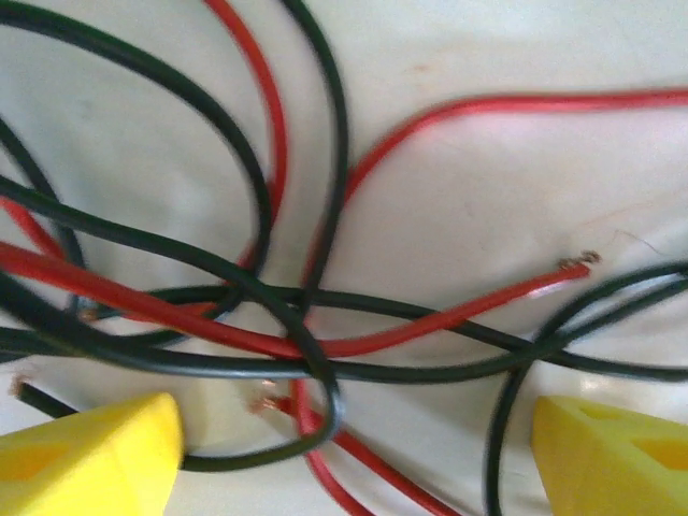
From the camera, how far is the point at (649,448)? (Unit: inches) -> 2.7 in
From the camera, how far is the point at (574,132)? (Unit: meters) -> 0.080 m
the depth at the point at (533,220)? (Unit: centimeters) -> 8.3 cm
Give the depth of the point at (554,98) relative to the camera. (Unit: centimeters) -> 7.8 cm
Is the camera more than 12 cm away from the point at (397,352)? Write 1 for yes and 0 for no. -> 0
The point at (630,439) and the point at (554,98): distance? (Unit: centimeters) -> 6.1 cm
